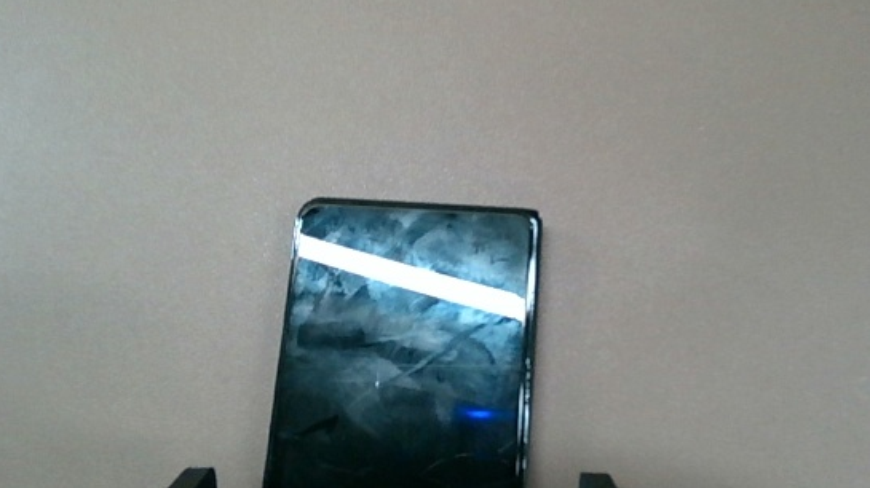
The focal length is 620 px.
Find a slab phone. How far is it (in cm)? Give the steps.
Pixel: (401, 407)
Endpoints: (272, 419), (527, 435)
Apparent size = √((527 − 272)² + (435 − 419)²) = 256 px
Actual size ≈ 7.1 cm
Distance from the camera = focal length × actual size ÷ apparent size = 620 × 7.1 ÷ 256 = 17.2 cm
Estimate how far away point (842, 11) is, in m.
0.196
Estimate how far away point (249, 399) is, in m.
0.186
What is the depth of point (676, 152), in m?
0.191
